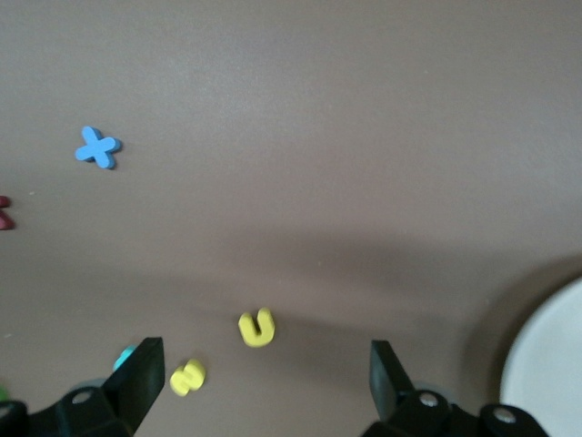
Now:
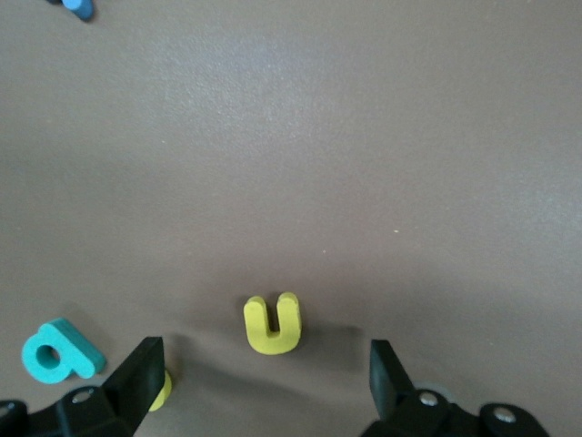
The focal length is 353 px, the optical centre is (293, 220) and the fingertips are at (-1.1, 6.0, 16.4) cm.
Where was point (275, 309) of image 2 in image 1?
[256, 320]
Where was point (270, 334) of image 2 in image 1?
[257, 334]
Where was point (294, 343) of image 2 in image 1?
[271, 337]
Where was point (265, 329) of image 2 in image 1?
[254, 331]
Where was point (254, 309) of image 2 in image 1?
[245, 321]
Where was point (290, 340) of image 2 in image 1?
[269, 335]
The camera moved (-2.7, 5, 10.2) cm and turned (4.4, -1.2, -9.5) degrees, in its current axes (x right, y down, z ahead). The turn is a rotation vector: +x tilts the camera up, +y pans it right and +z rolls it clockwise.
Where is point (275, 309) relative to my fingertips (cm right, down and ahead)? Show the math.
Match in image 1: (256, 320)
Lens distortion: small
With the camera's turn undone = (256, 320) rotated by (-4.4, 1.2, 9.5) degrees = (244, 342)
Disparity in y = 342 − 309 = 33 px
Pixels from centre = 342 − 220 = 122 px
Depth = (focal length × move down − pixels from centre × move ahead) / disparity = (353 × 5 − 122 × 10.2) / 33 = (1765 − 1244.4) / 33 = 520.6 / 33 = 15.8 cm
Right of the camera = (x − centre x) × depth / focal length = (275 − 293) × 15.8 / 353 = -0.8 cm
Down from the camera = (y − centre y) × depth / focal length = (309 − 220) × 15.8 / 353 = 4.0 cm
From the fingertips = (right, down, depth) − fingertips = (-0.8, 4.0, 15.8) − (-1.1, 6.0, 16.4) = (0.3, -2.0, -0.6) cm
If I closed now, would that point be between the fingertips? no
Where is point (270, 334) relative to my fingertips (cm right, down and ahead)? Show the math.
Match in image 1: (257, 334)
Lens distortion: small
With the camera's turn undone = (257, 334) rotated by (-4.4, 1.2, 9.5) degrees = (242, 357)
Disparity in x = 242 − 270 = -28 px
Pixels from centre = 242 − 293 = -51 px
Depth = (focal length × move right − pixels from centre × move ahead) / disparity = (353 × (-2.7) − (-51) × 10.2) / (-28) = (-953.1 − (-520.2)) / (-28) = -432.9 / (-28) = 15.5 cm
Right of the camera = (x − centre x) × depth / focal length = (270 − 293) × 15.5 / 353 = -1.0 cm
Down from the camera = (y − centre y) × depth / focal length = (334 − 220) × 15.5 / 353 = 5.0 cm
From the fingertips = (right, down, depth) − fingertips = (-1.0, 5.0, 15.5) − (-1.1, 6.0, 16.4) = (0.1, -1.0, -0.9) cm
If I closed now, would that point be between the fingertips? maybe
